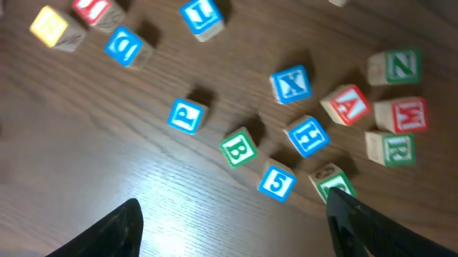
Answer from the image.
**Which of the yellow block located at <48, 27> or the blue-topped block located at <290, 81> does not have the other one to its left, from the camera's view?**
the yellow block

**If a vertical line swept across the image from right to left, which would it hit last: the yellow block located at <48, 27> or the blue-topped block located at <290, 81>?**
the yellow block

**Which is nearer to bumping into the top border of the picture: the blue-topped block located at <290, 81> or the yellow block located at <48, 27>?**
the yellow block

